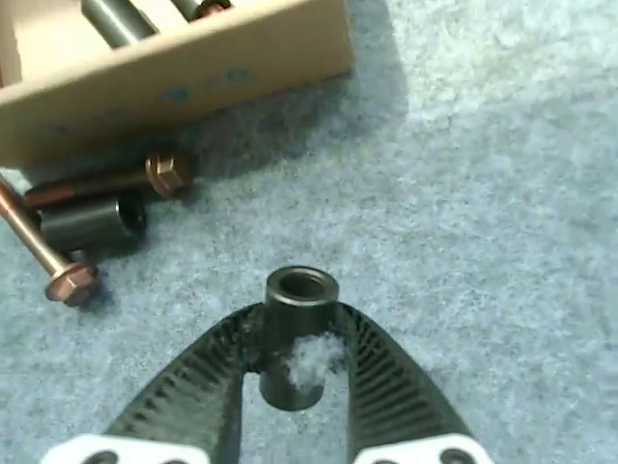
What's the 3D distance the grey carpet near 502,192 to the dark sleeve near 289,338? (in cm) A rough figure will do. I get 9 cm.
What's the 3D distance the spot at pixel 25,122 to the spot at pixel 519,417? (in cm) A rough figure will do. I get 19 cm.
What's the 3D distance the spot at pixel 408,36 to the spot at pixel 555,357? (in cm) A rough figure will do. I get 12 cm.
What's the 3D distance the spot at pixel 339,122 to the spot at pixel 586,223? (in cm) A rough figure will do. I get 9 cm.
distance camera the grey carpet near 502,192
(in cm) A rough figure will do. It's roughly 15 cm from the lens.
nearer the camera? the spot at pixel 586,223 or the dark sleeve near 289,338 I'd say the dark sleeve near 289,338.
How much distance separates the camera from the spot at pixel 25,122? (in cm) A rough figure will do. 14 cm, roughly.
